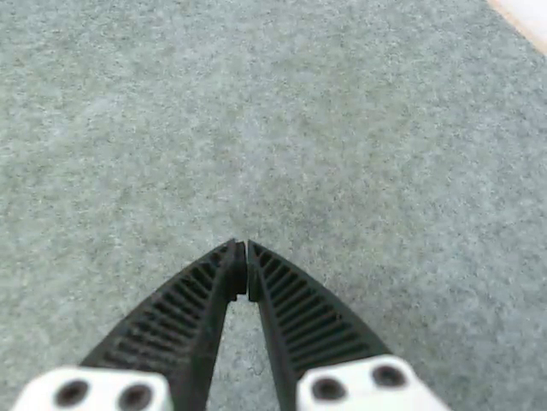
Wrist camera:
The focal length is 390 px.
point-to-point distance the point at (38, 62)–the point at (71, 200) (centimetres): 8.8
further back: the point at (30, 363) or the point at (38, 62): point at (38, 62)
depth at the point at (463, 322) (centimetres): 18.0
the point at (57, 140) range from camera (centimetres): 20.0
